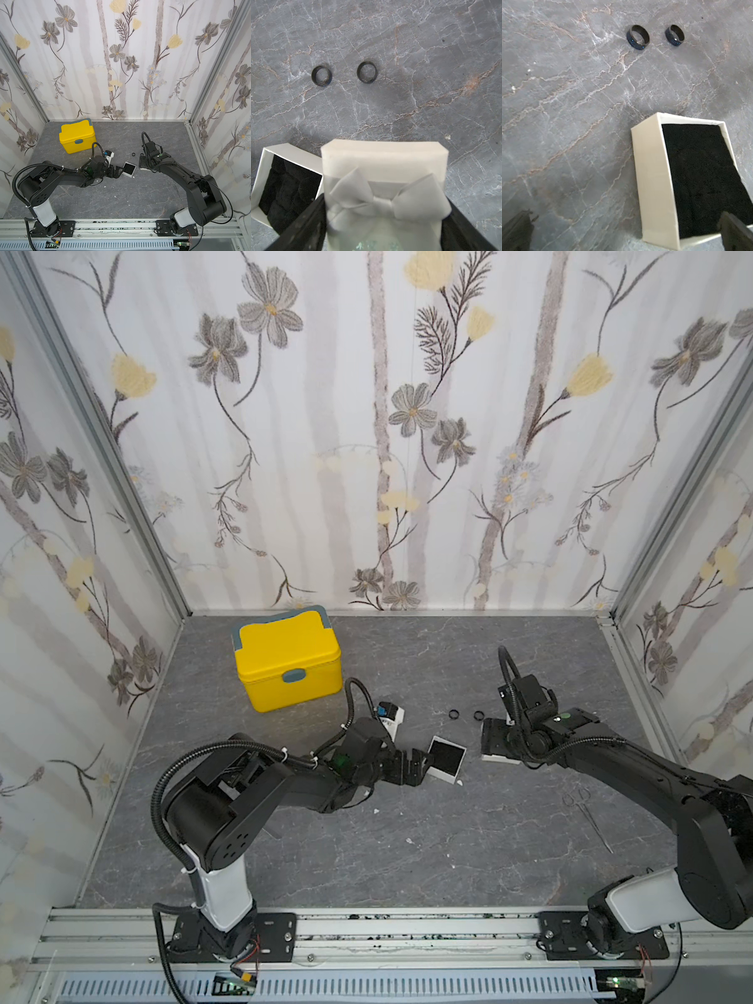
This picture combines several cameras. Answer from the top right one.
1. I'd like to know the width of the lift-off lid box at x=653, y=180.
approx. 2.9 inches
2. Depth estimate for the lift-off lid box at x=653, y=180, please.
approx. 4.7 inches
